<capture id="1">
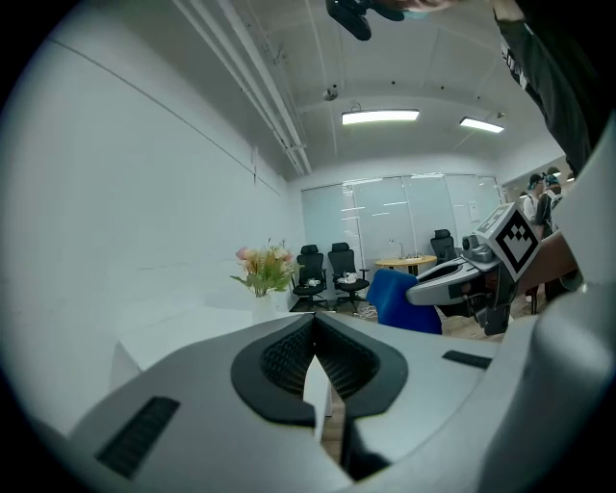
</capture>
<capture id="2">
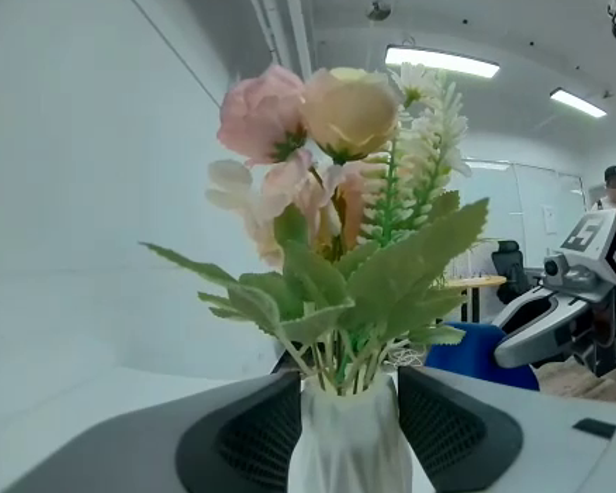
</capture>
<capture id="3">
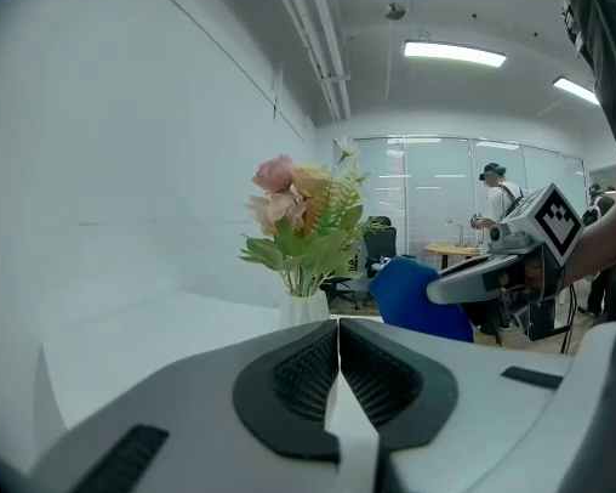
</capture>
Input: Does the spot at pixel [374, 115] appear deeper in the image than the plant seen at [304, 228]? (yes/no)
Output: Yes.
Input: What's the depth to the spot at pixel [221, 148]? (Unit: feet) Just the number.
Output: 3.2
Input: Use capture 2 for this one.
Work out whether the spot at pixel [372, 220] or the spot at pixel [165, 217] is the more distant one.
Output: spot at pixel [165, 217]
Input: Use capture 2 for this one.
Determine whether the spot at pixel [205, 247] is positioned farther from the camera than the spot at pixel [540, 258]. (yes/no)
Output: No.
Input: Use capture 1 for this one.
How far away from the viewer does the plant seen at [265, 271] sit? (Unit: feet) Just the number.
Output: 1.2
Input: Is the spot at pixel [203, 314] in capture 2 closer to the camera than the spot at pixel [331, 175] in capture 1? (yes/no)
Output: Yes.
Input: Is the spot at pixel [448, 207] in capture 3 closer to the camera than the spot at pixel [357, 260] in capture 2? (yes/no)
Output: No.
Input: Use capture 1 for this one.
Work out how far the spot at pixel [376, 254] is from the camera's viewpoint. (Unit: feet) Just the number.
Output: 8.7
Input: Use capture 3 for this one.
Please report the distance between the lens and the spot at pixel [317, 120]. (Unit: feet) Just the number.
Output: 8.5
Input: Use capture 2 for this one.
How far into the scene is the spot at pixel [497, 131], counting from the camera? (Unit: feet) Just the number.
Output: 7.7
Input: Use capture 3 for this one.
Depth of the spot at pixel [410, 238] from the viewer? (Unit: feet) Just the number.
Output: 7.8
